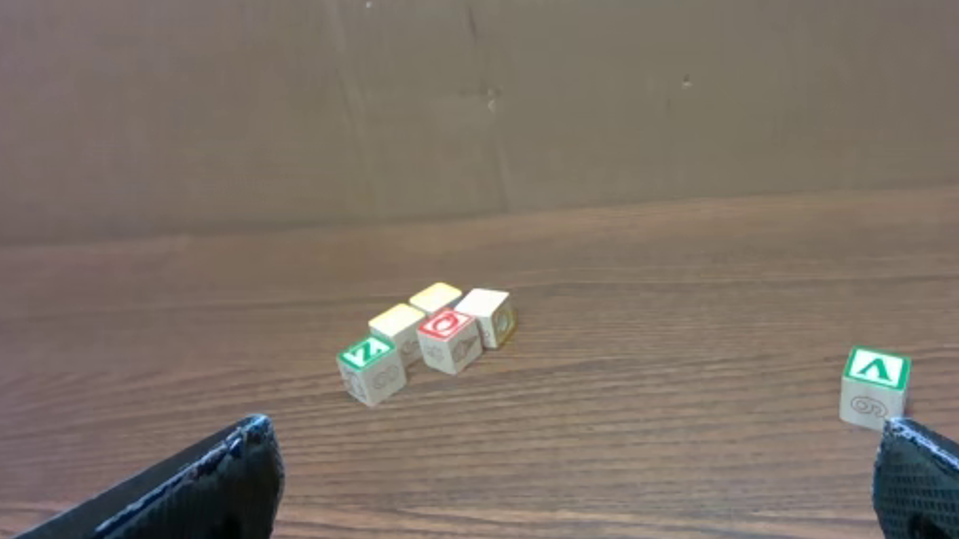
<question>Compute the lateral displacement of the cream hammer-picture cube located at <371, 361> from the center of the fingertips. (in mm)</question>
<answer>It's 131 millimetres to the left.</answer>
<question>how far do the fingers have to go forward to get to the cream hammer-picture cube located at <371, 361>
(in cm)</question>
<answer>Something like 24.8 centimetres.</answer>
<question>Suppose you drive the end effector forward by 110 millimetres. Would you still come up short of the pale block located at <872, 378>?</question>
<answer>yep</answer>
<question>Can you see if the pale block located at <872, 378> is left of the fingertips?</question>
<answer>nope</answer>
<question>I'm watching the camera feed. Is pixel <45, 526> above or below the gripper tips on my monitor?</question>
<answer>Pixel <45, 526> appears below the gripper tips in the photo.</answer>
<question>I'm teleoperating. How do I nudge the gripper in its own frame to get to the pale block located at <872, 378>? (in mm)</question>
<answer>It's 152 millimetres to the right, 130 millimetres down and 182 millimetres forward in the gripper's frame.</answer>
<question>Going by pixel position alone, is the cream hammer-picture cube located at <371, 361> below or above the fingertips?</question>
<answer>In the picture, the cream hammer-picture cube located at <371, 361> is above the fingertips.</answer>
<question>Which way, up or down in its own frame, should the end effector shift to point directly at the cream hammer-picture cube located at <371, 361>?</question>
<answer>The gripper should go down.</answer>
